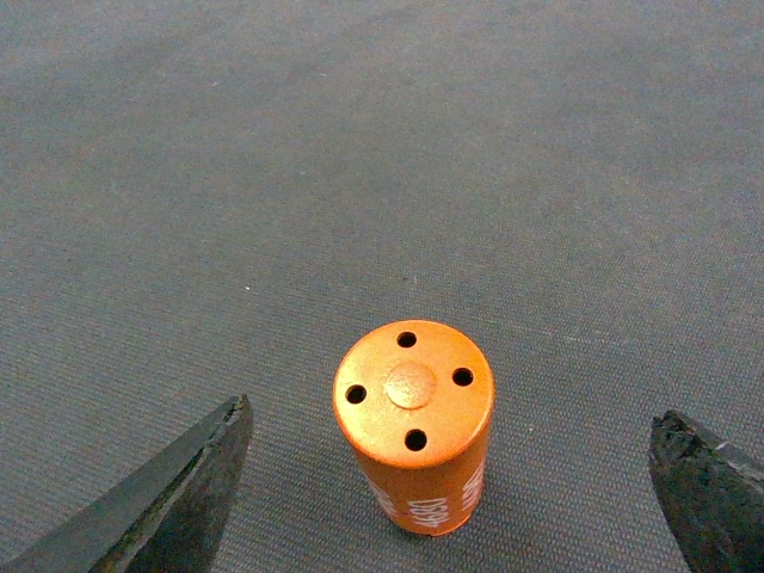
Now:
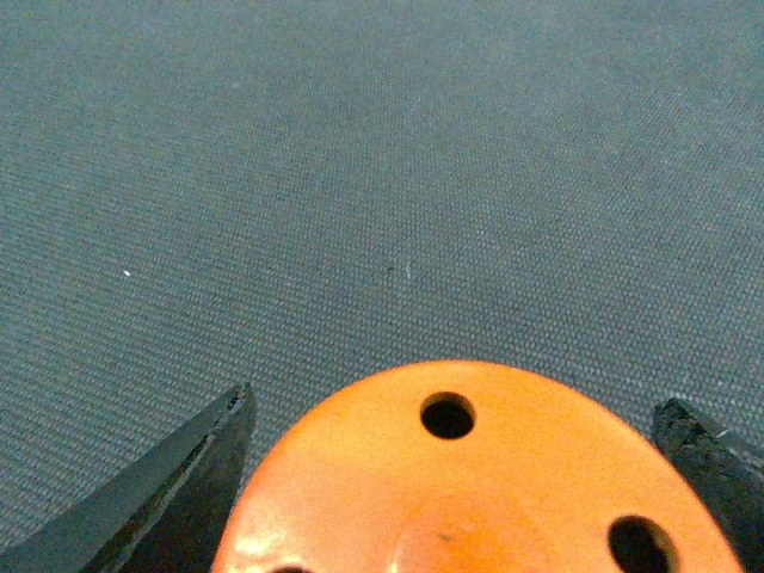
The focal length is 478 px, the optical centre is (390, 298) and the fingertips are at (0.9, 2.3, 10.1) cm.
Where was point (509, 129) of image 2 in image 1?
[478, 193]
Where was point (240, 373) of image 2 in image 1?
[319, 338]
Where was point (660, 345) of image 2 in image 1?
[564, 313]
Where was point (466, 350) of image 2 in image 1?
[449, 320]
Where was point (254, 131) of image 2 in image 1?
[317, 201]
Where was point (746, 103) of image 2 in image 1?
[634, 168]
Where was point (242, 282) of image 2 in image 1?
[316, 290]
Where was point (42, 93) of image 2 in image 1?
[179, 184]
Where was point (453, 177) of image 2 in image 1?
[442, 223]
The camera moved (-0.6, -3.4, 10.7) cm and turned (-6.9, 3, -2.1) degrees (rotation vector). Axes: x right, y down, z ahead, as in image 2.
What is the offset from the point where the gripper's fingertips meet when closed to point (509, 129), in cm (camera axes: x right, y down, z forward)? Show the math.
Same point in image 1: (478, 193)
Lens distortion: small
Without the rotation = (478, 193) rotated by (6.9, -3, 2.1) degrees = (460, 135)
Shift in x = 460 − 509 = -49 px
Pixels from centre = 460 − 390 = 70 px
Depth = (focal length × move right − pixels from centre × move ahead) / shift = (478 × (-0.6) − 70 × 10.7) / (-49) = (-286.8 − 749) / (-49) = -1035.8 / (-49) = 21.1 cm
Right of the camera = (x − centre x) × depth / focal length = (509 − 390) × 21.1 / 478 = 5.3 cm
Down from the camera = (y − centre y) × depth / focal length = (129 − 298) × 21.1 / 478 = -7.5 cm
Offset = (right, down, depth) − fingertips = (5.3, -7.5, 21.1) − (0.9, 2.3, 10.1) = (4.4, -9.8, 11.0) cm
Between the fingers? no
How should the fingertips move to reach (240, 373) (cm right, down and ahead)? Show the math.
Same point in image 1: (319, 338)
Lens distortion: small
Without the rotation = (319, 338) rotated by (6.9, -3, 2.1) degrees = (293, 277)
Shift in y = 277 − 373 = -96 px
Pixels from centre = 277 − 298 = -21 px
Depth = (focal length × move down − pixels from centre × move ahead) / shift = (478 × (-3.4) − (-21) × 10.7) / (-96) = (-1625.2 − (-224.7)) / (-96) = -1400.5 / (-96) = 14.6 cm
Right of the camera = (x − centre x) × depth / focal length = (240 − 390) × 14.6 / 478 = -4.6 cm
Down from the camera = (y − centre y) × depth / focal length = (373 − 298) × 14.6 / 478 = 2.3 cm
Offset = (right, down, depth) − fingertips = (-4.6, 2.3, 14.6) − (0.9, 2.3, 10.1) = (-5.5, 0.0, 4.5) cm
Between the fingers? no
